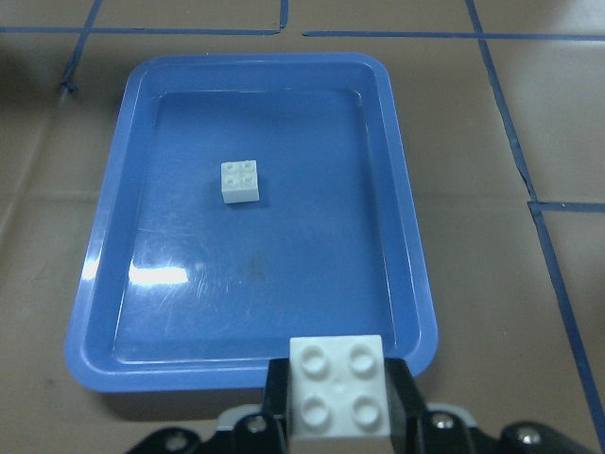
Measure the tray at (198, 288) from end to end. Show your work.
Physical size ~ 26.4 cm
Edges: (93, 225), (414, 215)
Apparent size = sqrt((414 - 93)**2 + (225 - 215)**2) = 321 px
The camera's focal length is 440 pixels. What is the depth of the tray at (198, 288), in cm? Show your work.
Distance = focal length * physical size / apparent size = 440 * 26.4 / 321 = 36.2 cm
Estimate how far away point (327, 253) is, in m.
0.38
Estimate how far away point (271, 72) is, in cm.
46.8
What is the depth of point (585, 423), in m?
0.31
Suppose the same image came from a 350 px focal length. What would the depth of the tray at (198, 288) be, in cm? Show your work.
Distance = focal length * physical size / apparent size = 350 * 26.4 / 321 = 28.8 cm
